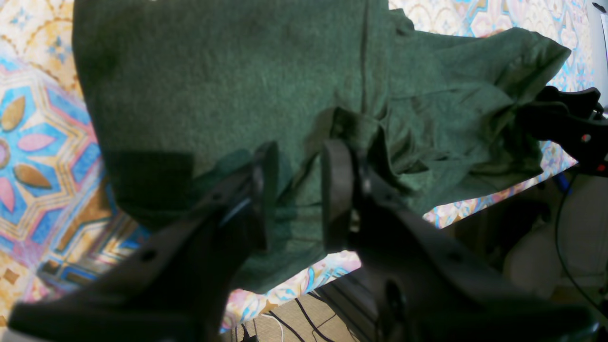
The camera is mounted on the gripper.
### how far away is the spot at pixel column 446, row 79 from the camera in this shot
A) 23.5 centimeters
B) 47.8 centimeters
A

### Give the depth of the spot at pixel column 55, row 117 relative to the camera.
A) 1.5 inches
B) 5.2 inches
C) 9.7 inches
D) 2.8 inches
B

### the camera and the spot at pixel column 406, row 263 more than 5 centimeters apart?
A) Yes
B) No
A

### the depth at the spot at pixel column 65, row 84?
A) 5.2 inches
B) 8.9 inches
A

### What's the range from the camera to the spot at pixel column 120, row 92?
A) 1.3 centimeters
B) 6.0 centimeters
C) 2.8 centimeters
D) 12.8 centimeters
D

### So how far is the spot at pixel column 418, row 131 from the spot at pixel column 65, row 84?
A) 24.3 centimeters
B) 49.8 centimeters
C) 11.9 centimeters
A

